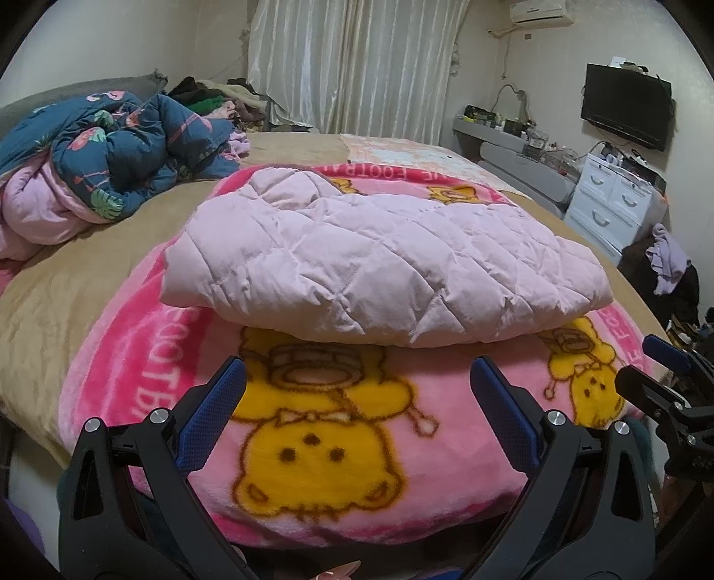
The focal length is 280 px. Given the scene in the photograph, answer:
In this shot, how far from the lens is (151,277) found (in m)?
0.338

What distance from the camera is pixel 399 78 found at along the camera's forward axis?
2262 millimetres

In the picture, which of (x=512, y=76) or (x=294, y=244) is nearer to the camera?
(x=294, y=244)

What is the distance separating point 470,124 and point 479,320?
114.16 inches

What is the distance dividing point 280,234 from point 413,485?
10.62 inches

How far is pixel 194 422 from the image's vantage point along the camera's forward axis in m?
0.066

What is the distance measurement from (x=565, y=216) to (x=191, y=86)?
292.3cm

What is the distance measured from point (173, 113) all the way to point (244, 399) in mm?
869

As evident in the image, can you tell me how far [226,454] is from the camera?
0.610 ft

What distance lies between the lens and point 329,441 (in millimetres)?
211

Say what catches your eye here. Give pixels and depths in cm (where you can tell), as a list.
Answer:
- pale pink quilted jacket [379, 263]: 24.4 cm
- crumpled blue flamingo-print quilt [112, 156]
- wall television [625, 105]
- pink cartoon blanket [313, 446]: 20.7 cm

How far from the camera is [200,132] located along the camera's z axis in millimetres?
681

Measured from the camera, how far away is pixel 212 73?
191.1 centimetres

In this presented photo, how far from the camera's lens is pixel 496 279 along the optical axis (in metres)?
0.271

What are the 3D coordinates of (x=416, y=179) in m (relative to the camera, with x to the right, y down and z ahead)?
(0.191, -0.333, 0.819)

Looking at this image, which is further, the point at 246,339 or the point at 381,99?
the point at 381,99

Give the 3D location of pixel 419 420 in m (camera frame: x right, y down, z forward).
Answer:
(0.059, 0.129, 0.232)

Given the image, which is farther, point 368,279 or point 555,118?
point 555,118
